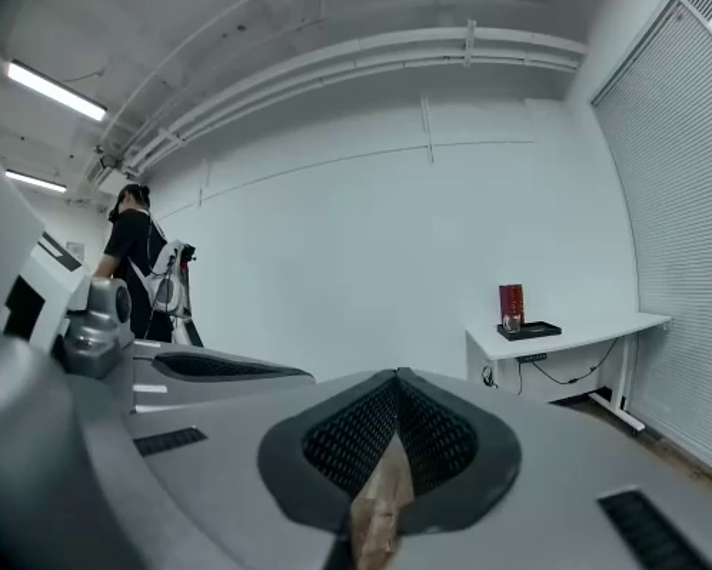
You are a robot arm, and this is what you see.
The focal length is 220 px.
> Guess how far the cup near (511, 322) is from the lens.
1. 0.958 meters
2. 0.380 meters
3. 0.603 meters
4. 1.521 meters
1
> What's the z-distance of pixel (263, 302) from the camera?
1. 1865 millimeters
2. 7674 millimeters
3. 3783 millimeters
1
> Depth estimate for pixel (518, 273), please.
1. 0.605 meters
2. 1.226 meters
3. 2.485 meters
2
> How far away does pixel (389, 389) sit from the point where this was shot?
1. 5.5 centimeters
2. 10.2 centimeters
2
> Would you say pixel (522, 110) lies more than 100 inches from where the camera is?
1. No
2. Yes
1
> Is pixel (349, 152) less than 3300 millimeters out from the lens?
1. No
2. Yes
2
